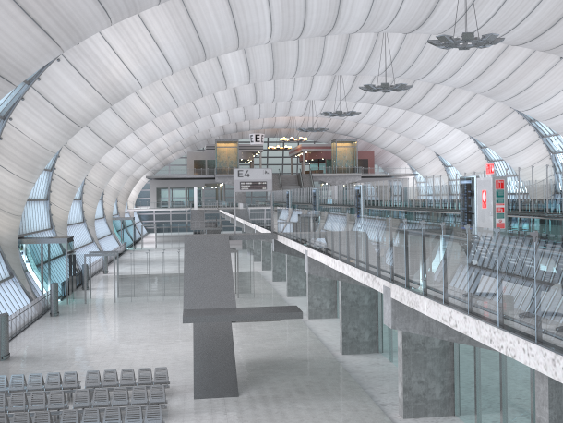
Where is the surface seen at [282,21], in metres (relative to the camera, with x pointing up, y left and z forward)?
(10.86, -0.09, 46.69)

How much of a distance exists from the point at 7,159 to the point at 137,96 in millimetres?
18824

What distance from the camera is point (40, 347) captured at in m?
36.7

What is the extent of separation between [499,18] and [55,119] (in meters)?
26.4

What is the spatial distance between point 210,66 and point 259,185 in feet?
103

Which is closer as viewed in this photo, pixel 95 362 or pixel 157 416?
pixel 157 416

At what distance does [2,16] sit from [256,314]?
12442 mm

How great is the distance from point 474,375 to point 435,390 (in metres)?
2.14

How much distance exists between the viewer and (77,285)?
51716 mm

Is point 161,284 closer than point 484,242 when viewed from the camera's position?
No

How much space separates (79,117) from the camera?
47.1m

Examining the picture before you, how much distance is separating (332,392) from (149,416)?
22.6 feet

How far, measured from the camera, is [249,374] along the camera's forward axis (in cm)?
3001

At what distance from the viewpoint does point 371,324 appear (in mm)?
33819

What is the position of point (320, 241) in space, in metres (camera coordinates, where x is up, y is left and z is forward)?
(-0.76, -1.01, 20.87)

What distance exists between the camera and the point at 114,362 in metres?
33.0

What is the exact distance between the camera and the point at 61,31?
29067mm

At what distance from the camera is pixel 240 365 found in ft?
104

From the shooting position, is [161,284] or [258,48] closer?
[161,284]

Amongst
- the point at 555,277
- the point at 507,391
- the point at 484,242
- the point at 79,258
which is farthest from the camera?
the point at 79,258

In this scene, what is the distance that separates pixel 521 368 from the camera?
18.9 metres

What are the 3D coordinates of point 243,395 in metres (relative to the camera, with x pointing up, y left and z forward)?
(-5.95, 1.22, 26.85)

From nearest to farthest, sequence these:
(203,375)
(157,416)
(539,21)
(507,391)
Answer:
(507,391) < (157,416) < (203,375) < (539,21)
